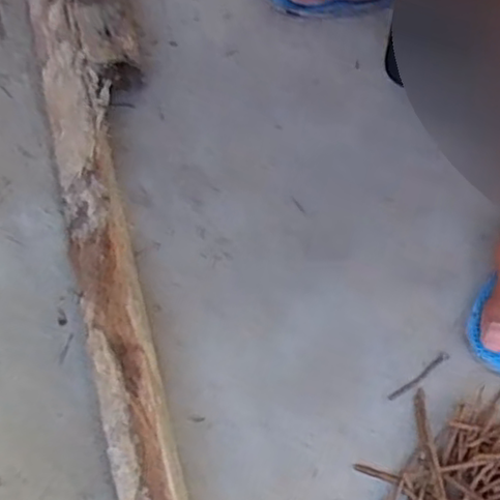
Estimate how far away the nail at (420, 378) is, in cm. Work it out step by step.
Opposite edges: (389, 400), (447, 353)
Physical size ≈ 4.9 cm
Apparent size = √((447 - 389)² + (400 - 353)²) = 75 px
Focal length ≈ 700 px
Depth = focal length · physical size / apparent size = 700 · 4.9 / 75 = 45.7 cm
